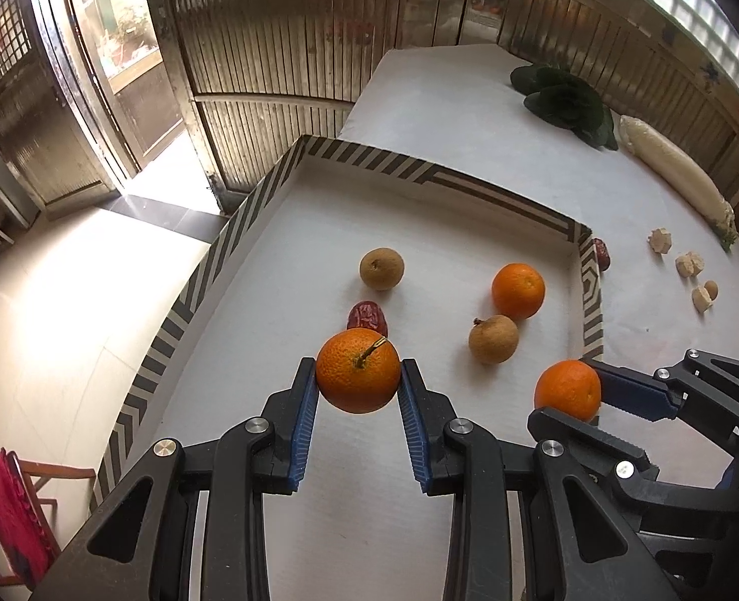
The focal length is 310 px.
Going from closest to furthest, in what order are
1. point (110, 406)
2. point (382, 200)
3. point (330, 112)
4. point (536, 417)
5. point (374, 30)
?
point (536, 417) < point (382, 200) < point (374, 30) < point (330, 112) < point (110, 406)

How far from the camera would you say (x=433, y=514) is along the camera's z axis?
0.422ft

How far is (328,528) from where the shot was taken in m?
0.12

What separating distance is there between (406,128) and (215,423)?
0.29 metres

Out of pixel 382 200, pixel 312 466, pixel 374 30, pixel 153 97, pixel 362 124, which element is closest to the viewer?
pixel 312 466

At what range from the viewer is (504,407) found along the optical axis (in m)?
0.16

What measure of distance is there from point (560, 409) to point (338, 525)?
4.58 inches

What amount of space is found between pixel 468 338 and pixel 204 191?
149.5 cm

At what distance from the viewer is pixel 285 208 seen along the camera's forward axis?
0.21 m

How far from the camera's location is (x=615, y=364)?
169 millimetres

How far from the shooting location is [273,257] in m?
0.19

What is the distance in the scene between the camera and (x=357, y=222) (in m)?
0.20

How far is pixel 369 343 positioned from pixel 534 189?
0.23 metres

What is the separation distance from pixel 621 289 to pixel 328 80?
71.9cm

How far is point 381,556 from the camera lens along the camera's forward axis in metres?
0.12

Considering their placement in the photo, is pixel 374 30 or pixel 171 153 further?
pixel 171 153

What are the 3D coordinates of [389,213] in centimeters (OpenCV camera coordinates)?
(1.4, -6.0, 20.9)

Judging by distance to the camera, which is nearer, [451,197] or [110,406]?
[451,197]

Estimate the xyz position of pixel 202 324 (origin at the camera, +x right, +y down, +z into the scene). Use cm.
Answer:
(-9.6, 1.4, 16.0)

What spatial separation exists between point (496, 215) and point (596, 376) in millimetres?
136

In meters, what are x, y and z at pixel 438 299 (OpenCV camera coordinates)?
(0.041, -0.001, 0.183)

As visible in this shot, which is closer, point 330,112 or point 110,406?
point 330,112

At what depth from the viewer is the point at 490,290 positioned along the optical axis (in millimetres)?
188
